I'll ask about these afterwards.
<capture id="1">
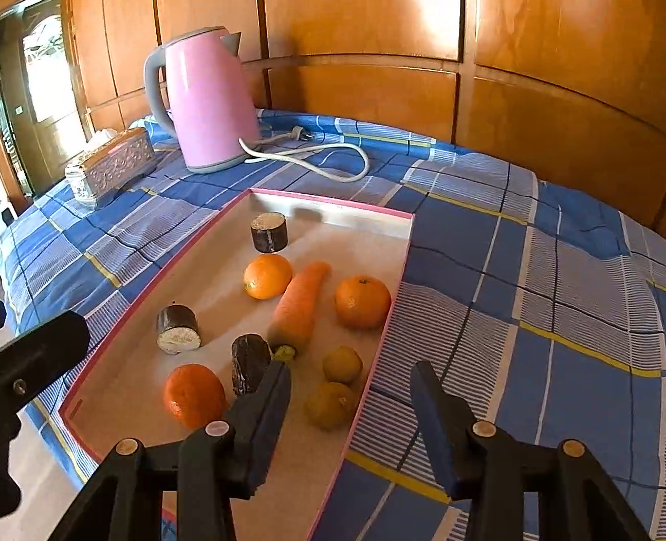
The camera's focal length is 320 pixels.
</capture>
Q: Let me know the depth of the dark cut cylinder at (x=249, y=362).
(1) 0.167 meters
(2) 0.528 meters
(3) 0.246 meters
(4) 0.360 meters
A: (1) 0.167 meters
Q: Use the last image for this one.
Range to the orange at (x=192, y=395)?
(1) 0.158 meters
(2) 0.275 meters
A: (1) 0.158 meters
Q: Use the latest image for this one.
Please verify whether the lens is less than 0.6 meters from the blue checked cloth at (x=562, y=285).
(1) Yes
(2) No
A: (1) Yes
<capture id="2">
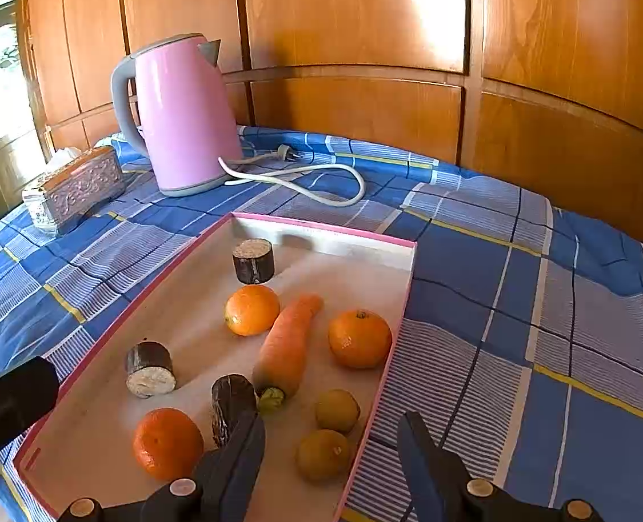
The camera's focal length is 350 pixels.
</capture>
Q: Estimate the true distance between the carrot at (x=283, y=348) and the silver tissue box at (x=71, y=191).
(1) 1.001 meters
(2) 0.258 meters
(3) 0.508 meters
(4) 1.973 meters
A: (3) 0.508 meters
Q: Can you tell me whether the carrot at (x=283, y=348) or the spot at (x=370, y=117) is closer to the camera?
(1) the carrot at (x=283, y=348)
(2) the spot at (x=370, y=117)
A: (1) the carrot at (x=283, y=348)
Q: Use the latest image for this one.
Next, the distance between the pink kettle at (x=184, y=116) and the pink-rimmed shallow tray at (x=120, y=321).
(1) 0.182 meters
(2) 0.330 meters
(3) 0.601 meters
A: (2) 0.330 meters
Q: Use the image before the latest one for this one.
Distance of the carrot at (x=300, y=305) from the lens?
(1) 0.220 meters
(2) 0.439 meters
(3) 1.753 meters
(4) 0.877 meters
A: (1) 0.220 meters
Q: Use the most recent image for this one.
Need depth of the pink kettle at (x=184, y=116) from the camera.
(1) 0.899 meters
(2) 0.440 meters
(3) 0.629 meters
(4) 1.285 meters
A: (2) 0.440 meters
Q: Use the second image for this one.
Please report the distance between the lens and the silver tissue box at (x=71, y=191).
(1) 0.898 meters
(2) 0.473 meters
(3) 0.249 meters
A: (2) 0.473 meters
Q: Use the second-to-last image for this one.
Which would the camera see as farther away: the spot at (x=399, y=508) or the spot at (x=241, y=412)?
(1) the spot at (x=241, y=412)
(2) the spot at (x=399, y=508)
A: (2) the spot at (x=399, y=508)
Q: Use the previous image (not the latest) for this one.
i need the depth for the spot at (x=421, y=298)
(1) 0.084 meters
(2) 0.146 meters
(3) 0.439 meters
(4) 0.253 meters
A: (4) 0.253 meters
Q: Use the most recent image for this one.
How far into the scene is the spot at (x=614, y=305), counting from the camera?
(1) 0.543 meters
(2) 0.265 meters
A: (2) 0.265 meters
